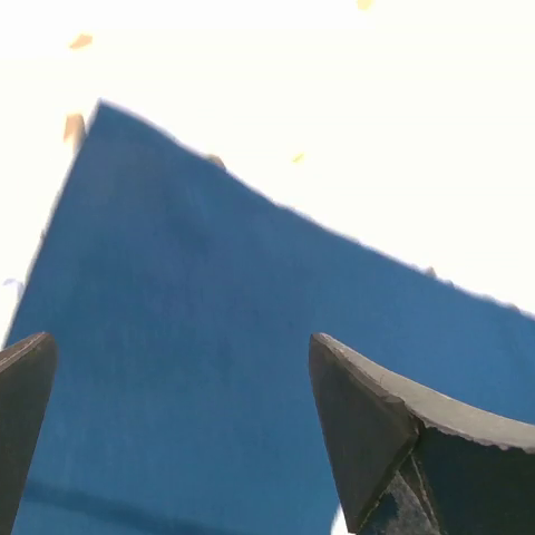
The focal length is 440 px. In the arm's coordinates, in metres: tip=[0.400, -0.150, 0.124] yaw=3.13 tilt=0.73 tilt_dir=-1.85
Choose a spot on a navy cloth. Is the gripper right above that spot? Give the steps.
Navy cloth: pixel (181, 290)
Going straight down, the gripper lands at: (143, 286)
Gap right in the image ≈ 0.023 m
Gap up in the image ≈ -0.004 m
Image right, in the arm's axes = (cos(yaw), sin(yaw)) = (cos(3.13), sin(3.13)) = (-1.000, 0.012)
Image up, in the arm's axes = (-sin(yaw), cos(yaw)) = (-0.012, -1.000)
Move = gap right * image right + gap up * image up = 0.023 * (-1.000, 0.012) + (-0.004) * (-0.012, -1.000) = (-0.023, 0.004) m
Goal = tip + move = (0.400, -0.150) + (-0.023, 0.004) = (0.377, -0.146) m
Distance to move = sqrt((-0.023)^2 + 0.004^2) = 0.023 m
Lined up (within 0.02 m)? 0.023 >= 0.02, so no
